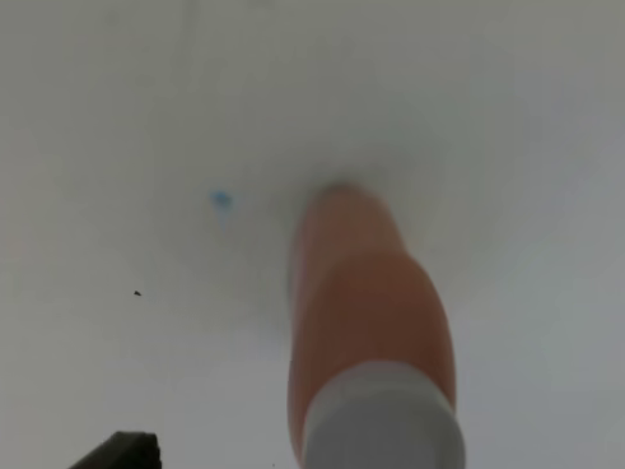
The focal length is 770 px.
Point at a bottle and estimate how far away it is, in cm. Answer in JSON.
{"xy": [378, 444], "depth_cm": 11.6}
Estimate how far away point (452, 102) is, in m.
0.217
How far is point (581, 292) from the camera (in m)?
0.236
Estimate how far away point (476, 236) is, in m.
0.228
